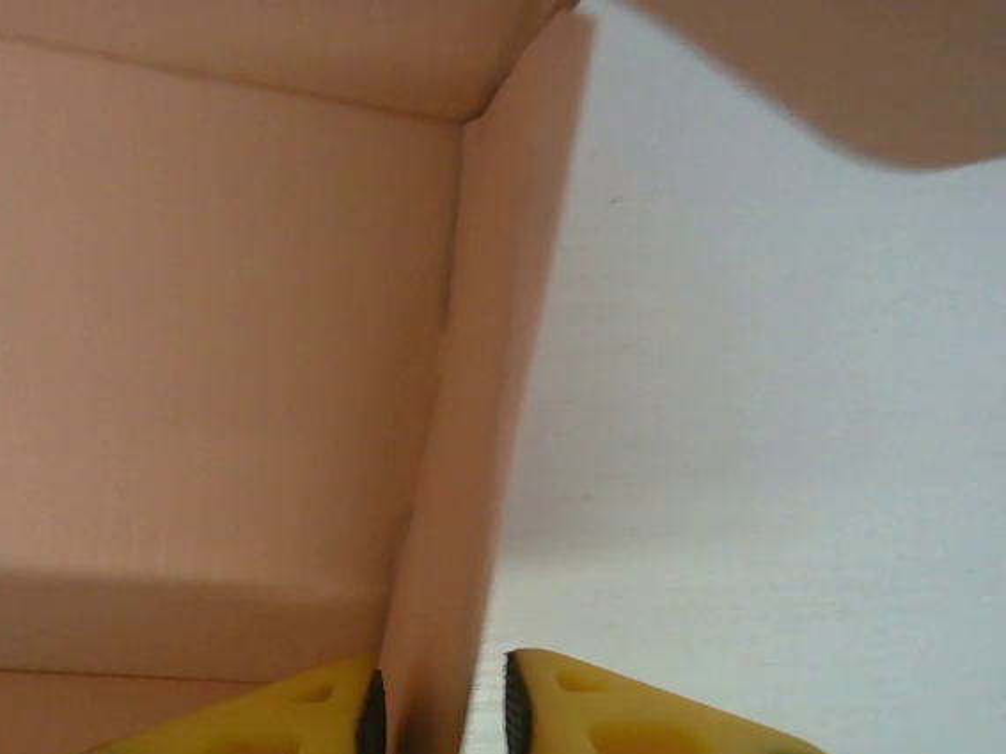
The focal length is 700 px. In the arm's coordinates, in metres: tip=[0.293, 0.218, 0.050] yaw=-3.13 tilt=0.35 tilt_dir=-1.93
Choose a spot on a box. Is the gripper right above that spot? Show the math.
Box: at (212, 256)
Where the gripper would land: (424, 598)
Offset right in the picture ≈ -0.033 m
Offset up in the picture ≈ 0.059 m
Picture right, in the arm's axes = (cos(yaw), sin(yaw)) = (cos(-3.13), sin(-3.13)) = (-1.000, -0.012)
Picture up, in the arm's axes = (-sin(yaw), cos(yaw)) = (0.012, -1.000)
Move = offset right * picture right + offset up * picture up = -0.033 * (-1.000, -0.012) + 0.059 * (0.012, -1.000) = (0.034, -0.059) m
Goal = tip + move = (0.293, 0.218) + (0.034, -0.059) = (0.327, 0.159) m
Length of the move = sqrt(0.034^2 + (-0.059)^2) = 0.068 m
Lined up (within 0.02 m)? 0.068 >= 0.02, so no
